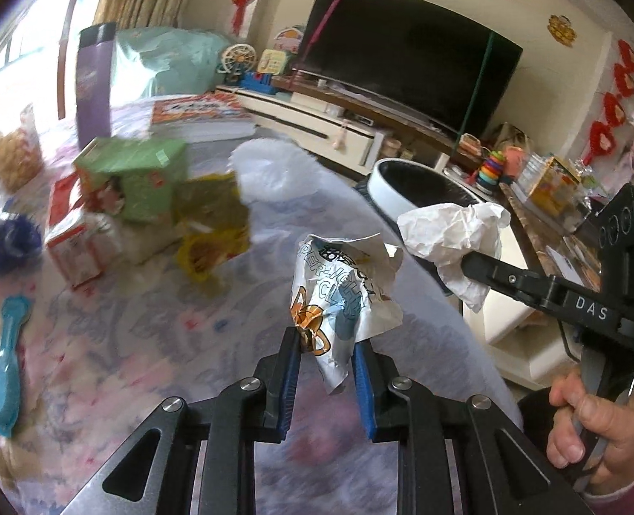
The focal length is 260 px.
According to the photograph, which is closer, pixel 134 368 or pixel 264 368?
pixel 264 368

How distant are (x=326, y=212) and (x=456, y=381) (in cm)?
19.2

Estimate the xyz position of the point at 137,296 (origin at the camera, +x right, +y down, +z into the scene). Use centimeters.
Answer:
(-11.7, 2.3, 14.5)

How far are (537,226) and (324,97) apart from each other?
1.107m

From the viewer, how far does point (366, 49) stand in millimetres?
1067

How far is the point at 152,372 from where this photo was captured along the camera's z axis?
0.386 ft

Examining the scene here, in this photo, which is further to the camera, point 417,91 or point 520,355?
point 417,91

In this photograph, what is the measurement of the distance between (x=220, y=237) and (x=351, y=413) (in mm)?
126

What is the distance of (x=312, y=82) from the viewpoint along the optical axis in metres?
1.257

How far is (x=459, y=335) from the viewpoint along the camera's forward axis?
0.196m

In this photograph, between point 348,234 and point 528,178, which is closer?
point 348,234

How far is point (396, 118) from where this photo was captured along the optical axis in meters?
1.122

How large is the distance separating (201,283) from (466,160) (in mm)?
1317

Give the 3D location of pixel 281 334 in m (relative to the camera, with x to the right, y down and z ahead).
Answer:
(-0.022, 0.047, 0.160)

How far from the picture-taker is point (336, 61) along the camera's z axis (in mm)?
1165

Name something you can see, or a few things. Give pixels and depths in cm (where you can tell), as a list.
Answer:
- green box [148, 175]
- red-and-white carton [73, 240]
- patterned tablecloth [130, 338]: 12.6 cm
- crumpled printed wrapper [344, 291]: 11.2 cm
- TV [407, 56]: 101.4 cm
- blue brush [7, 359]

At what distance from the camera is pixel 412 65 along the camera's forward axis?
103.5 centimetres

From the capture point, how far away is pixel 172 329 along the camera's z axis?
0.458 feet
